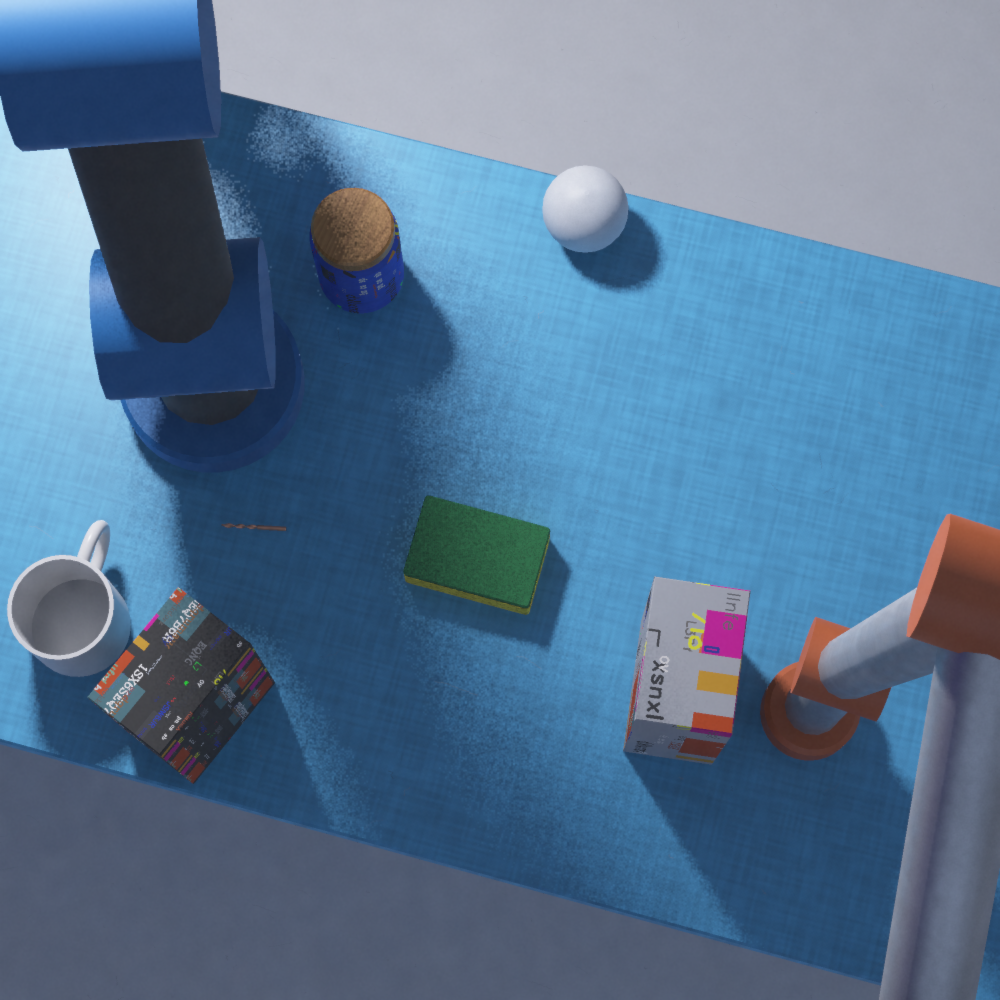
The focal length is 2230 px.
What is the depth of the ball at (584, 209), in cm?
170.5
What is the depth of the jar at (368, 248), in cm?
167.2
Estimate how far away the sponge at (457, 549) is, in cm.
167.2
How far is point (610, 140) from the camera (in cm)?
249.5
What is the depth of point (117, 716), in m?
1.506
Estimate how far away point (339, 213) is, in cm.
165.5
